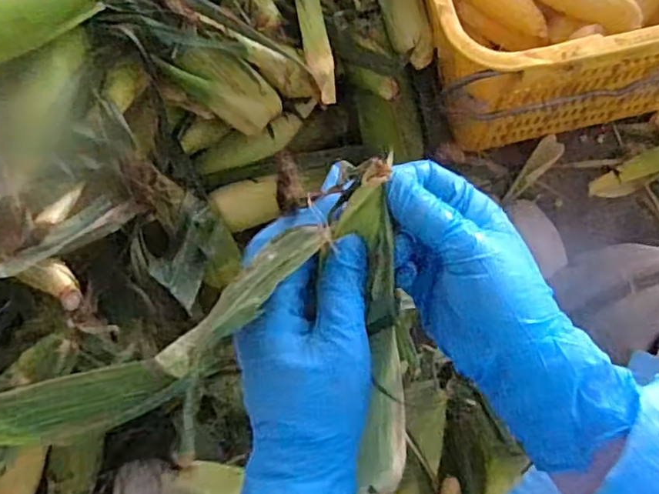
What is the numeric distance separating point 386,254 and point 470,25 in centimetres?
56.7

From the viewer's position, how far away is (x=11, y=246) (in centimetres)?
56.5

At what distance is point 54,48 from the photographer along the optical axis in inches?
23.97

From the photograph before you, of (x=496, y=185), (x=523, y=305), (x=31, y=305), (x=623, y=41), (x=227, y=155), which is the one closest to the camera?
(x=523, y=305)

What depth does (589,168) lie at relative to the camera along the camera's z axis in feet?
2.87

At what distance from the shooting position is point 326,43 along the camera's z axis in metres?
0.69

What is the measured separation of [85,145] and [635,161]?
72.7cm

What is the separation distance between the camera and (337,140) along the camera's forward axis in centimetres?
82.0

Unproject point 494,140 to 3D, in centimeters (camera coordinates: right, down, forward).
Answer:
(23.5, -15.3, 83.9)

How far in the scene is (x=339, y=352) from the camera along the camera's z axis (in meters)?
0.30

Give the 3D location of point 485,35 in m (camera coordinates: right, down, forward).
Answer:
(0.205, -0.279, 0.761)

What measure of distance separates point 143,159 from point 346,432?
0.42 metres

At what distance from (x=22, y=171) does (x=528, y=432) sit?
1.551ft

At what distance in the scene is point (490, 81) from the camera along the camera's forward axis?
65.8 cm

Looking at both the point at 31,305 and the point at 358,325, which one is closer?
the point at 358,325

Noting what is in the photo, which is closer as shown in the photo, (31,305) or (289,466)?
(289,466)

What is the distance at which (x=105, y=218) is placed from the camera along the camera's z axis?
0.61 m

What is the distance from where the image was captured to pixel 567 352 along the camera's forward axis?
0.932 feet

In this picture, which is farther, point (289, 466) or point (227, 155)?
point (227, 155)

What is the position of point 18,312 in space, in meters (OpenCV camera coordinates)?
(-0.297, 0.057, 0.643)

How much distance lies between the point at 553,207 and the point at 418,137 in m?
0.23

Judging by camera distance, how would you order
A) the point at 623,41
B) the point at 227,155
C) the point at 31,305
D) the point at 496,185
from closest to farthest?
the point at 623,41 → the point at 31,305 → the point at 227,155 → the point at 496,185
